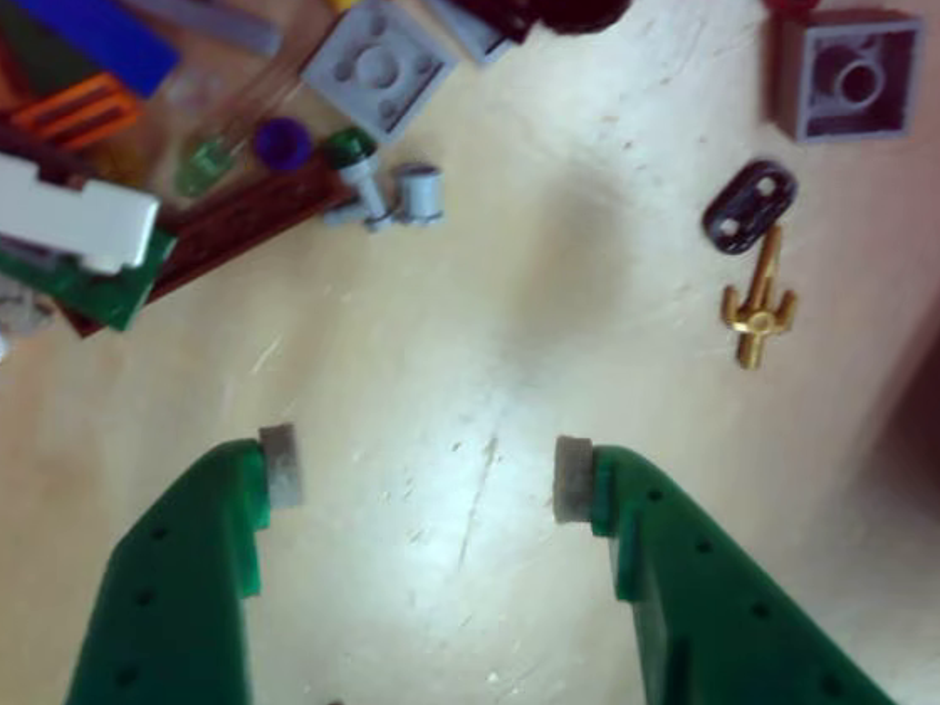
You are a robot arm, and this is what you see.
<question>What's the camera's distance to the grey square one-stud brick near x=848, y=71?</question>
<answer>137 mm</answer>
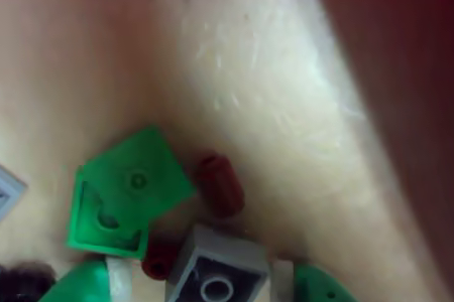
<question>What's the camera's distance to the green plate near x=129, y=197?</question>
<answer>109 mm</answer>
